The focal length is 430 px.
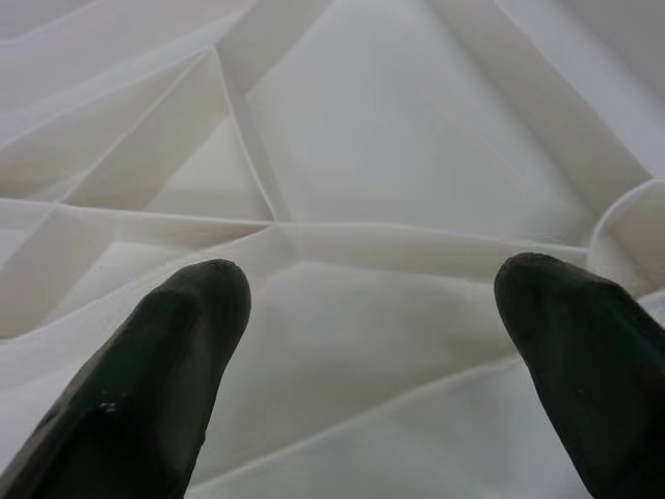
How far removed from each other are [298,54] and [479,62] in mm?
76

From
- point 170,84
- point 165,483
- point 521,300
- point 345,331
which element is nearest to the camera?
point 165,483

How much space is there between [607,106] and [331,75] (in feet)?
0.33

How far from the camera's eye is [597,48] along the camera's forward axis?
13.8 centimetres

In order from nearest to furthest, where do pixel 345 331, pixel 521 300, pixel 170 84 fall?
1. pixel 521 300
2. pixel 345 331
3. pixel 170 84

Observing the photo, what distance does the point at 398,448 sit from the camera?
0.10 meters

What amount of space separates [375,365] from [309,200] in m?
0.06

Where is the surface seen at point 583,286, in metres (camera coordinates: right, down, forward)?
(0.042, 0.006, 0.071)

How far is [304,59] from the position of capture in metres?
0.18

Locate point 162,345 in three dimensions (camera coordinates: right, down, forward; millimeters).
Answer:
(-25, 14, 62)

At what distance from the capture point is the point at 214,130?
17.0cm

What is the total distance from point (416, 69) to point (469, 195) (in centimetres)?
6.4

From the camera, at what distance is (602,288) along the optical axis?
0.07m

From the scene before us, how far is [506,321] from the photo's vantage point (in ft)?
0.32

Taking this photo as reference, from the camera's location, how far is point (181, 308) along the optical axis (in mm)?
70

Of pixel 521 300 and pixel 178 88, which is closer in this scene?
pixel 521 300

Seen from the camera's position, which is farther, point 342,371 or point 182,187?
point 182,187

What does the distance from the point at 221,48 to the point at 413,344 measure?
14.5 centimetres

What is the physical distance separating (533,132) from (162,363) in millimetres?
139

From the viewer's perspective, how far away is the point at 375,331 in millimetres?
122

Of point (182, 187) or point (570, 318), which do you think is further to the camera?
point (182, 187)

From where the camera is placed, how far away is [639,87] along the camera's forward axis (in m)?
0.13

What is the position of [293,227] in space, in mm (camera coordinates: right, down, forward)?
(-13, -7, 138)
